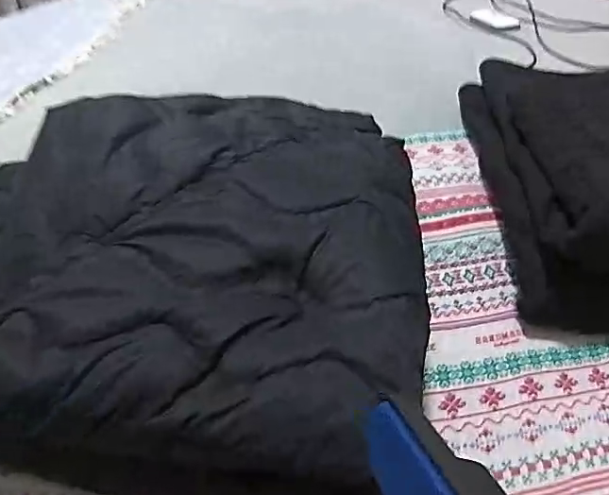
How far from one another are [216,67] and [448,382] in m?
0.666

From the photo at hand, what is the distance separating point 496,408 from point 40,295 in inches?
11.45

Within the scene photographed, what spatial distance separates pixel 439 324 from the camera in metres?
0.416

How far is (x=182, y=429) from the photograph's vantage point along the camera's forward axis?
0.848 feet

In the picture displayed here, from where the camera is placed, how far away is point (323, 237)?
339mm

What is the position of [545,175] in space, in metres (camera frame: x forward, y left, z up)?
(0.437, -0.197, 0.055)

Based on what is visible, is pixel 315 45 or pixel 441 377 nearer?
pixel 441 377

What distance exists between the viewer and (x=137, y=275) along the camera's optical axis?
304 millimetres

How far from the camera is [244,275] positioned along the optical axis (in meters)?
0.312

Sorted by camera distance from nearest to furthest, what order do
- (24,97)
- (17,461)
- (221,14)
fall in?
1. (17,461)
2. (24,97)
3. (221,14)

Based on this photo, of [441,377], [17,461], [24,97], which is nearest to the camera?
[17,461]

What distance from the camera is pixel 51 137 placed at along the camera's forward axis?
0.395 m

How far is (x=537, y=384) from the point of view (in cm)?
36.4

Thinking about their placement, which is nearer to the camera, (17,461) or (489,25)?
(17,461)

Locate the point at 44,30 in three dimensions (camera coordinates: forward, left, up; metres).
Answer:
(1.142, 0.566, 0.496)

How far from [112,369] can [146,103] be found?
0.241 meters

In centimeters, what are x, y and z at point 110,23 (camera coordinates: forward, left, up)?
(111.8, 39.6, 48.3)

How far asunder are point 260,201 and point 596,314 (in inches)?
10.43

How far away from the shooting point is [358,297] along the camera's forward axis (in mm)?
313

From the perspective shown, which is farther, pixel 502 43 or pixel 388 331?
pixel 502 43

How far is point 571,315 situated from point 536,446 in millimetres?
111

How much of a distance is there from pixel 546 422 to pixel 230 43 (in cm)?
82.7

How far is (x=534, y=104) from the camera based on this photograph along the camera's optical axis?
0.505 metres
